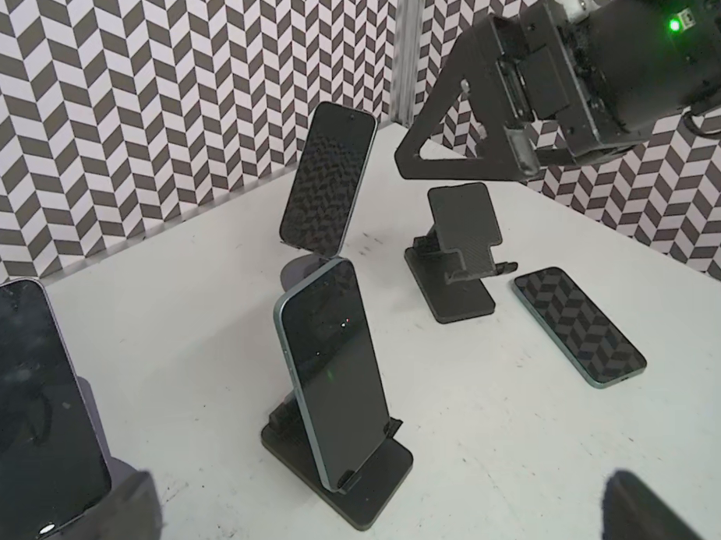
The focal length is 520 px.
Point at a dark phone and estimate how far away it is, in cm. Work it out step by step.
Location: (337, 146)
Edge pixels: (296, 170), (359, 188)
Span in the image = sqrt((359 - 296)^2 + (188 - 170)^2) = 66 px
Real span ≈ 6.9 cm
Distance = focal length * real span / span in the image = 520 * 6.9 / 66 = 54.4 cm
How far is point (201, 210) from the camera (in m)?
0.72
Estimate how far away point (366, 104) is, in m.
0.91
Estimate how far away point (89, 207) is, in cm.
60.2
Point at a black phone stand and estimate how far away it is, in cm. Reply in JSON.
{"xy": [462, 266], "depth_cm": 52.1}
